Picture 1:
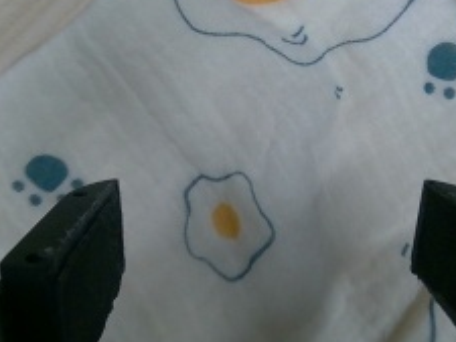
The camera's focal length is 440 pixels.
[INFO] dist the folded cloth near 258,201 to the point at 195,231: 2.1 centimeters
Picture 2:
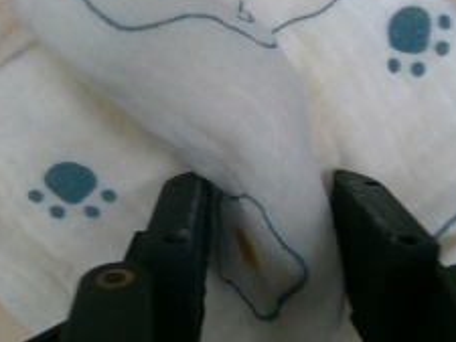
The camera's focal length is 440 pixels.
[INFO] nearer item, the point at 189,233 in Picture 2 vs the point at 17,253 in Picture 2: the point at 189,233 in Picture 2
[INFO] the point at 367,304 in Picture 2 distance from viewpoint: 7.8 centimeters
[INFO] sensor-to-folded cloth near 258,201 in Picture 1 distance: 13.4 centimeters
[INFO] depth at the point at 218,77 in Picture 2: 8.9 centimeters
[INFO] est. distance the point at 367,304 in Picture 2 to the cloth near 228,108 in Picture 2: 4.5 centimeters
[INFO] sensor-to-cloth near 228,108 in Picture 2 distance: 8.8 centimeters
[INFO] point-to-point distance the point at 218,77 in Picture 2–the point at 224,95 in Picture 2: 0.4 centimeters
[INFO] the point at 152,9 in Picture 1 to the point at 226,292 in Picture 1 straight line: 8.8 centimeters
